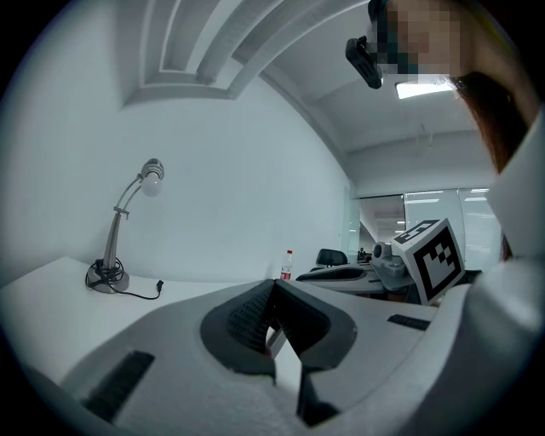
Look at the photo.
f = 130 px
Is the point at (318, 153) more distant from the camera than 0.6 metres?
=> Yes.
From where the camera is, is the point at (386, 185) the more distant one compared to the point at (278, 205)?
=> Yes.
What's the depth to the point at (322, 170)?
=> About 1.40 metres.
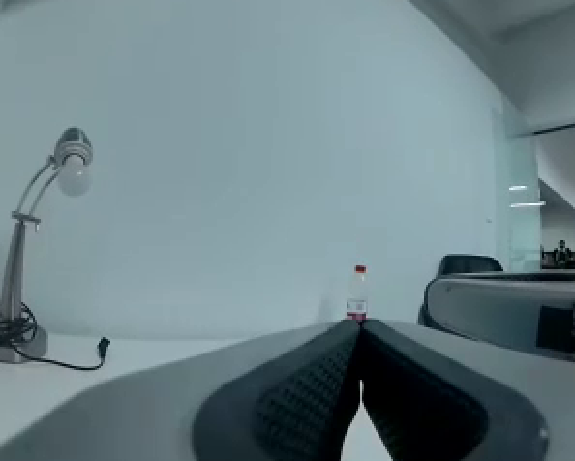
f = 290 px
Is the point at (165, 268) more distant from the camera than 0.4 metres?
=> Yes.
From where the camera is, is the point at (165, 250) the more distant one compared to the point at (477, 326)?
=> Yes.
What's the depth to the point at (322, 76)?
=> About 0.94 metres.
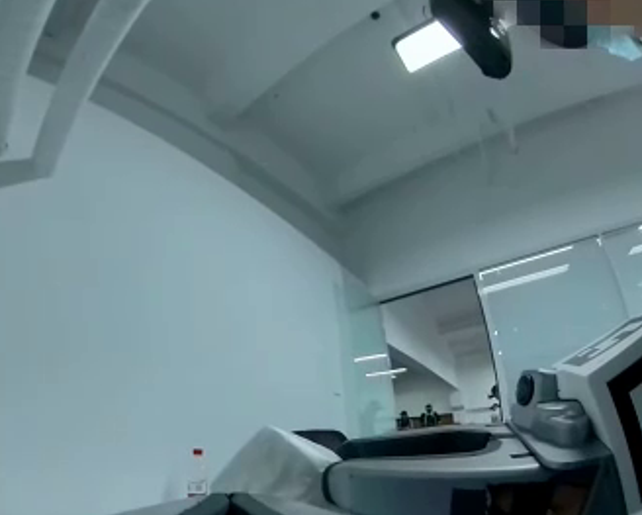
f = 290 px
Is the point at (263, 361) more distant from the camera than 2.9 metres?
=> No.
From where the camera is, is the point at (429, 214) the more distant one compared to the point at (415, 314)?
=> No.
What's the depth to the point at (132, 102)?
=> About 1.50 metres.
